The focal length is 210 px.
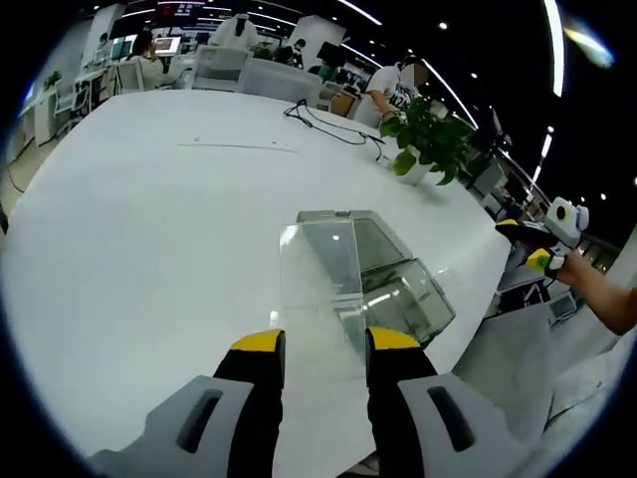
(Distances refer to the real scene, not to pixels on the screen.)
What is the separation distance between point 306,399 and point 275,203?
10.80 inches

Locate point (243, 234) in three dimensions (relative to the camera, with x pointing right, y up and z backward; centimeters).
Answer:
(-10.3, 0.4, -25.7)

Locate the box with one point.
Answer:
[388,270]

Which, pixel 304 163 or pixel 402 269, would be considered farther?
pixel 304 163

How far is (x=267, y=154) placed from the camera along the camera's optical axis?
0.425m

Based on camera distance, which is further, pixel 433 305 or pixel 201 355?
pixel 433 305

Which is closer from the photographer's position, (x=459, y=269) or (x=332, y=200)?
(x=332, y=200)

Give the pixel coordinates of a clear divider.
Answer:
[318,289]

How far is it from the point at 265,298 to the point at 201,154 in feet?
1.015

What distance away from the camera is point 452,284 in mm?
386

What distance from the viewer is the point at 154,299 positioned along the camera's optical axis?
0.499 ft

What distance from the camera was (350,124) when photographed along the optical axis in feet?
3.316

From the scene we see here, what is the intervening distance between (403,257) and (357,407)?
23.2 cm

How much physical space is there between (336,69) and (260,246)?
401.4 centimetres

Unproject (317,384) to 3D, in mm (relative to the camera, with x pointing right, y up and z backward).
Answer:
(-6, -144, -168)

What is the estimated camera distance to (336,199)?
40.7 centimetres

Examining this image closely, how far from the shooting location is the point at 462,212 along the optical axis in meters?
0.836

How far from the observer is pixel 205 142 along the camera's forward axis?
36.7 cm

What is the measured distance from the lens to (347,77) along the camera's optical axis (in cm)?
378.6
